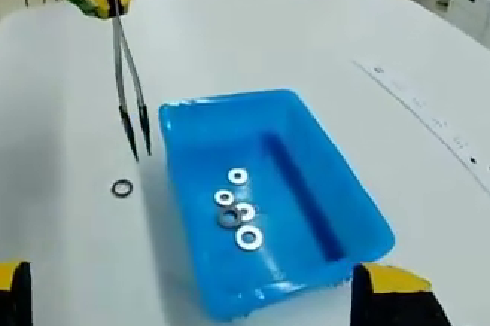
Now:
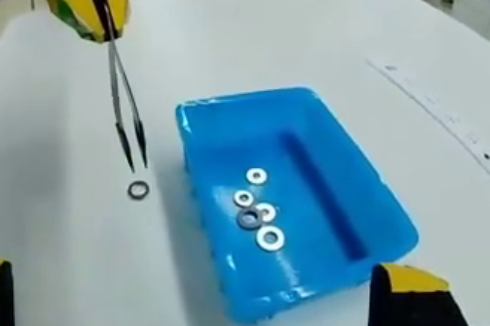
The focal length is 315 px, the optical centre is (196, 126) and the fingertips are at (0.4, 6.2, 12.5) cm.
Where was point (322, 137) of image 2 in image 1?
[303, 139]
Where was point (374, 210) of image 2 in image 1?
[352, 211]
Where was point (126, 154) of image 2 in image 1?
[129, 140]
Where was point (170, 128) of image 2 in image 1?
[156, 128]
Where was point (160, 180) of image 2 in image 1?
[143, 179]
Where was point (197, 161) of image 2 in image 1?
[178, 161]
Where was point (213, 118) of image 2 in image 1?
[197, 119]
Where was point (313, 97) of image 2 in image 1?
[296, 99]
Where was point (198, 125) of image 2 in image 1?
[181, 126]
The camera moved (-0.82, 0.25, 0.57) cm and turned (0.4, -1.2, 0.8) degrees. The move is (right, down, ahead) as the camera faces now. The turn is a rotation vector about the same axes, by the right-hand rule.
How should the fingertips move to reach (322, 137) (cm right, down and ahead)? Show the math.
Match in image 1: (303, 139)
Lens distortion: too large to triangulate
Depth by eye ~ 24.9 cm
Right of the camera ~ 10.6 cm
Down from the camera ~ 0.9 cm
Offset = (right, down, depth) - fingertips = (10.6, 0.9, 24.9) - (0.4, 6.2, 12.5) = (10.2, -5.3, 12.4) cm
Would the fingertips close on that exact spot? no
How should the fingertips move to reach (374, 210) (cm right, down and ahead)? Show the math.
Match in image 1: (352, 211)
Lens distortion: too large to triangulate
Depth by eye ~ 18.7 cm
Right of the camera ~ 12.3 cm
Down from the camera ~ 5.8 cm
Offset = (right, down, depth) - fingertips = (12.3, 5.8, 18.7) - (0.4, 6.2, 12.5) = (11.9, -0.4, 6.2) cm
Would the fingertips close on that exact spot? no
